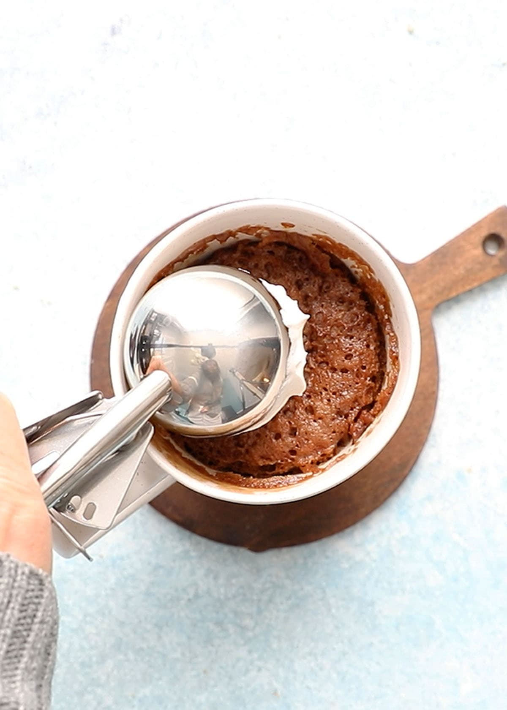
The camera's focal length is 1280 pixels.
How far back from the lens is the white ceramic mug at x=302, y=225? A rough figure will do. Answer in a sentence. The white ceramic mug at x=302, y=225 appears at a camera distance of 39 cm.
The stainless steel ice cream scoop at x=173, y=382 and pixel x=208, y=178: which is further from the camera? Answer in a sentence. Of the stainless steel ice cream scoop at x=173, y=382 and pixel x=208, y=178, the camera is farther from pixel x=208, y=178.
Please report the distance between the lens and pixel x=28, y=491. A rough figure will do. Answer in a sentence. In this image, the depth of pixel x=28, y=491 is roughly 33 cm.
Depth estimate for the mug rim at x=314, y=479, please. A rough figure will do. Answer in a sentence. Looking through the camera, the mug rim at x=314, y=479 is about 39 cm away.
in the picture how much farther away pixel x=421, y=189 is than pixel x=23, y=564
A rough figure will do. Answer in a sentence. The depth of pixel x=421, y=189 exceeds that of pixel x=23, y=564 by 12 cm.
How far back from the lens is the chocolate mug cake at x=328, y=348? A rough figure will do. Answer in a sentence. In this image, the depth of the chocolate mug cake at x=328, y=348 is roughly 40 cm.
